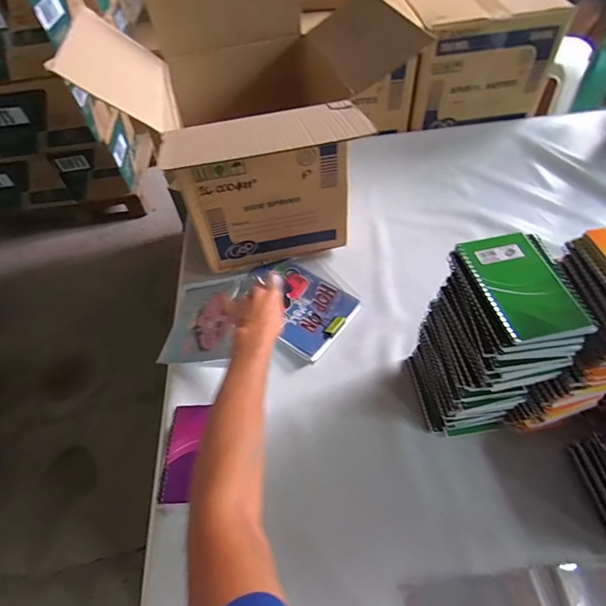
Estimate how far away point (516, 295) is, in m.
0.40
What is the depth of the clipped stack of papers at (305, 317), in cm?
75.3
